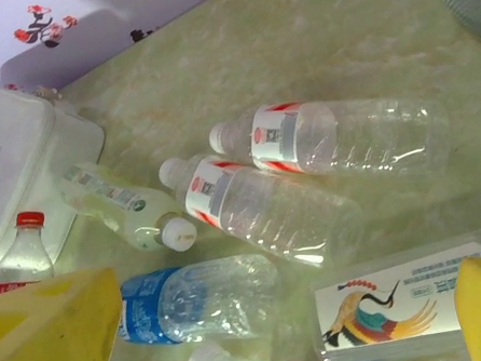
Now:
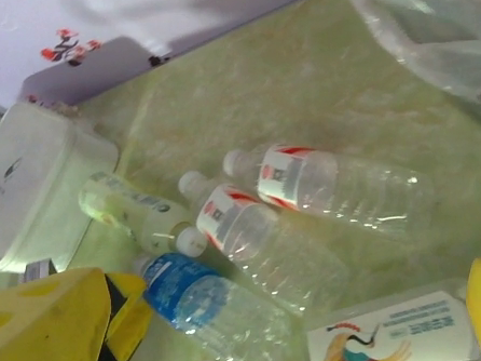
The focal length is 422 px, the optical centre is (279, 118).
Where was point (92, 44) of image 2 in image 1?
[68, 21]
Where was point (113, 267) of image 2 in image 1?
[105, 254]
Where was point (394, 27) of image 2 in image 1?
out of view
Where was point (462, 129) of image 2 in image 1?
[477, 65]
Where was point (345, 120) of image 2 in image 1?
[344, 71]
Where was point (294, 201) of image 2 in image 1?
[295, 160]
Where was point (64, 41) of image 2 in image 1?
[37, 19]
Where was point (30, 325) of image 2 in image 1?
on the gripper
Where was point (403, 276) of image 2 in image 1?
[422, 233]
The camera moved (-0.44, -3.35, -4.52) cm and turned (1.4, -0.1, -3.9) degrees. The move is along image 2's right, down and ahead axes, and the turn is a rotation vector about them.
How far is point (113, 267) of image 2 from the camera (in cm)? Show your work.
In image 1: (105, 254)
Lens distortion: small
With the camera's turn undone = (105, 254) rotated by (-1.4, 0.1, 3.9) degrees = (95, 253)
Shift in x = 95 − 113 = -18 px
Pixels from centre = 95 − 279 = -184 px
Depth = (focal length × move right − pixels from centre × move ahead) / shift = (422 × (-0.44) − (-184) × (-4.52)) / (-18) = (-185.68 − 831.68) / (-18) = -1017.36 / (-18) = 56.5 cm
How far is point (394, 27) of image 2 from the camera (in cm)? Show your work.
In image 1: out of view, so can't triangulate
Depth ≈ 24.4 cm
